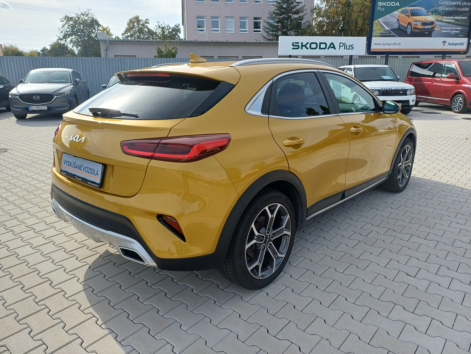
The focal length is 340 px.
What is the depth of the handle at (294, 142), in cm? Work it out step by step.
Opposite edges: (282, 143), (303, 140)
Real size ≈ 13.8 cm
Size in pixels = sqrt((303 - 282)^2 + (143 - 140)^2) = 21 px
Depth = focal length * real size / size in pixels = 340 * 13.8 / 21 = 223.4 cm
